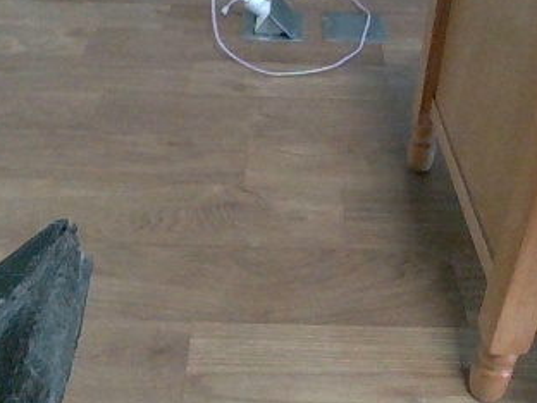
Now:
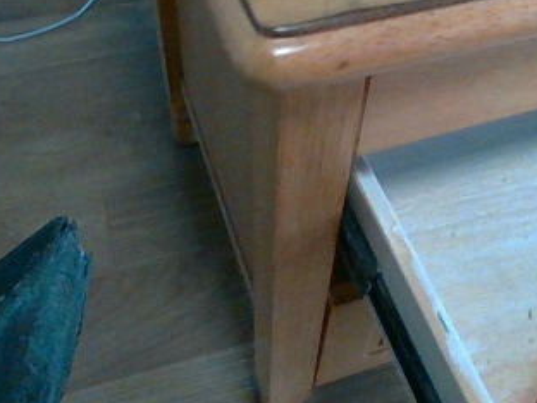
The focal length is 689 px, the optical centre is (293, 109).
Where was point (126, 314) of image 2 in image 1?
[352, 281]
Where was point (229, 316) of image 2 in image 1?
[443, 304]
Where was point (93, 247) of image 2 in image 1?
[328, 228]
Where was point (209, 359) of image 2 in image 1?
[422, 331]
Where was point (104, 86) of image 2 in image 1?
[349, 119]
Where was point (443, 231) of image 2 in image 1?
out of view
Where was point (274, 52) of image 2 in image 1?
out of view
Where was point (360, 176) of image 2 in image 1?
out of view
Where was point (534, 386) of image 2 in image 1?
out of view
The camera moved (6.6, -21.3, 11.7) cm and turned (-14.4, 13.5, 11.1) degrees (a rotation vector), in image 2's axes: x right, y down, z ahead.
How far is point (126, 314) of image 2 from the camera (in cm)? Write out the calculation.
Same point in image 1: (352, 281)
Lens distortion: small
Without the rotation = (352, 281) rotated by (14.4, -13.5, -11.1) degrees = (204, 106)
Parallax in y = 106 - 314 = -208 px
Pixels from centre = 106 - 109 = -3 px
Depth = (focal length * move down - pixels from centre * move ahead) / parallax = (689 * (-21.3) - (-3) * 11.7) / (-208) = (-14675.7 - (-35.1)) / (-208) = -14640.6 / (-208) = 70.4 cm
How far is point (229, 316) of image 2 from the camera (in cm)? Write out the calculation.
Same point in image 1: (443, 304)
Lens distortion: small
Without the rotation = (443, 304) rotated by (14.4, -13.5, -11.1) degrees = (293, 108)
Parallax in y = 108 - 316 = -208 px
Pixels from centre = 108 - 109 = -1 px
Depth = (focal length * move down - pixels from centre * move ahead) / parallax = (689 * (-21.3) - (-1) * 11.7) / (-208) = (-14675.7 - (-11.7)) / (-208) = -14664 / (-208) = 70.5 cm
